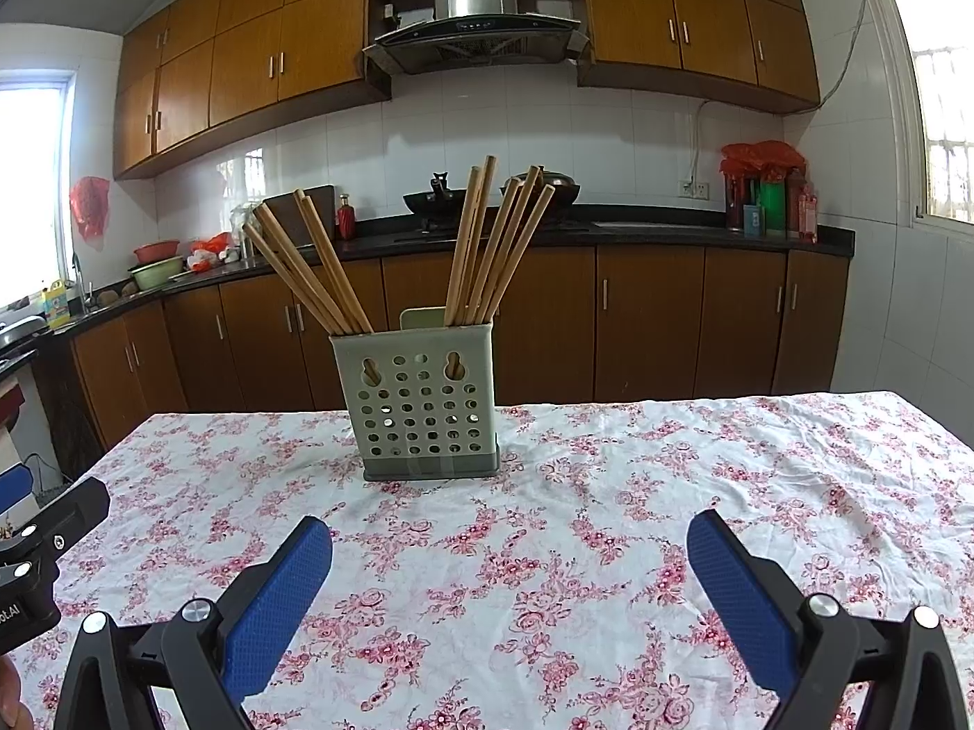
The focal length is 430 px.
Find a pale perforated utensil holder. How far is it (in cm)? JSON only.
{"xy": [420, 424], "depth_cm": 35.1}
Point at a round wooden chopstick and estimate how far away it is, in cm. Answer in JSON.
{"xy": [524, 233], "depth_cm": 27.0}
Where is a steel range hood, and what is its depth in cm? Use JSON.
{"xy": [478, 26], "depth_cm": 112.2}
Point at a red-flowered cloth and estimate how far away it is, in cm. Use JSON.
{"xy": [513, 659], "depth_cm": 20.6}
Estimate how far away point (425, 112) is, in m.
1.626
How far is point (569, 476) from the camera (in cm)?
37.2
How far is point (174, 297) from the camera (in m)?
1.406
